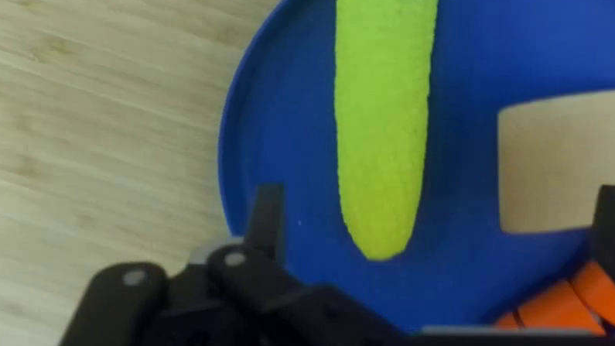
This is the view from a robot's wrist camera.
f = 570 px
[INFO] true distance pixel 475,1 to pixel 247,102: 119 mm
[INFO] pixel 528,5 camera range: 251 mm
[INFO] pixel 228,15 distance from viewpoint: 272 mm
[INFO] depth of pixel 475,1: 254 mm
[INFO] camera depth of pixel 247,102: 281 mm
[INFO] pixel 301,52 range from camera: 271 mm
